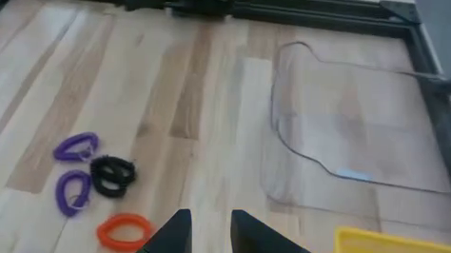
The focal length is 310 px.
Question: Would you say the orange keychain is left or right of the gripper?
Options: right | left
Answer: left

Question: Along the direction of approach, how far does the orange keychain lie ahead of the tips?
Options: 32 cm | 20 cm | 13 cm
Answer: 20 cm

